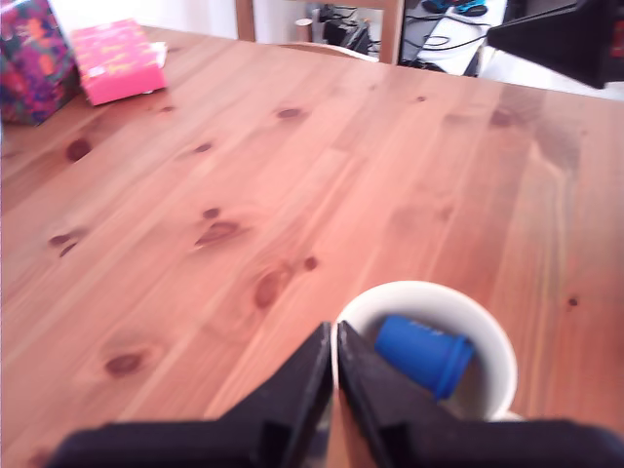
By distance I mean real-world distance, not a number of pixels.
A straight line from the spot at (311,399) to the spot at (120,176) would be 0.410 meters long.
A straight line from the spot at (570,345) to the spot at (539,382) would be 0.038 meters long.
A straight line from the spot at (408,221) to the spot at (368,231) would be 0.036 meters long.
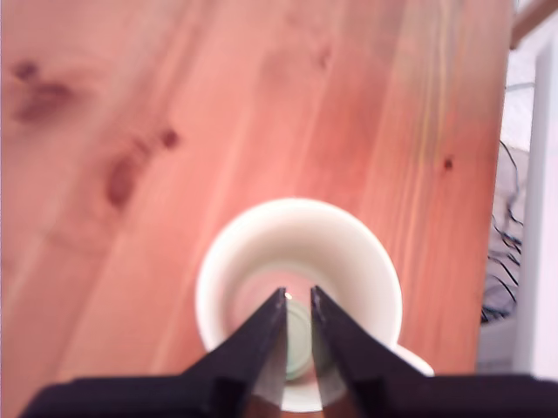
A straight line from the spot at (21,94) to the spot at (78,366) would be 0.180 meters long.
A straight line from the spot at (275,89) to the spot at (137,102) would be 0.095 meters long.
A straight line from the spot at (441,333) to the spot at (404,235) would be 0.062 meters long.
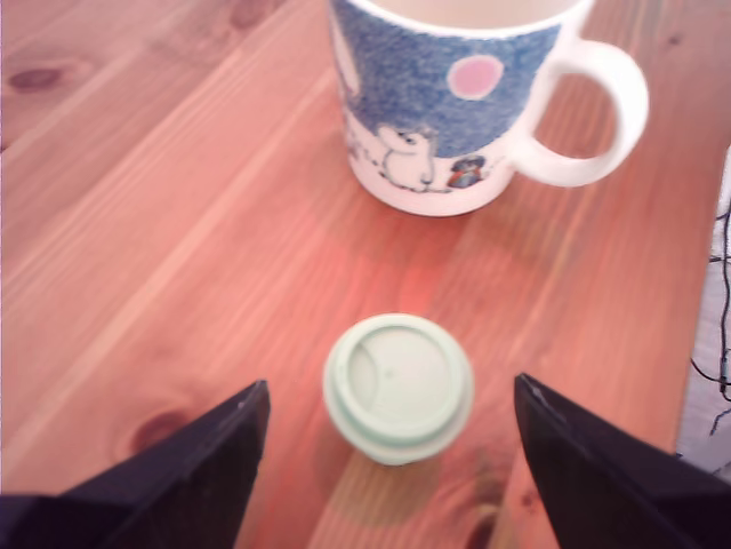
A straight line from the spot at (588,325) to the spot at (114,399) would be 0.157 meters long.
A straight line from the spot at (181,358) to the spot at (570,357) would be 0.128 meters long.
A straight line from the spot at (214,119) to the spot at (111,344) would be 0.109 meters long.
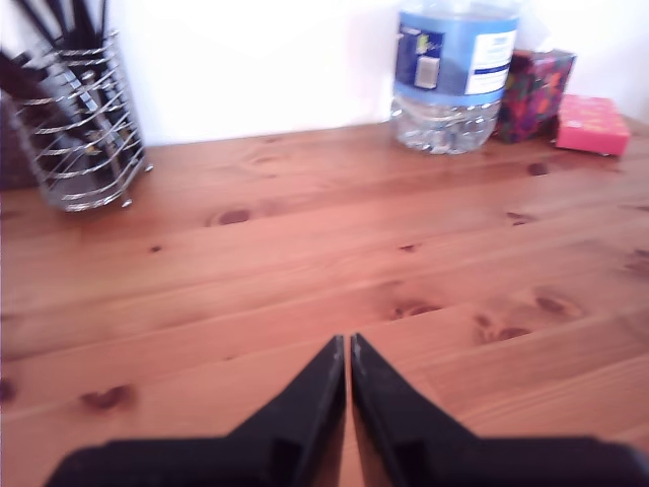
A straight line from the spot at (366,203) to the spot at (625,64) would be 0.638 meters long.
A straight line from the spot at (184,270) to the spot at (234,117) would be 0.309 meters long.
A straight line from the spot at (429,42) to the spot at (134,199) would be 0.399 meters long.
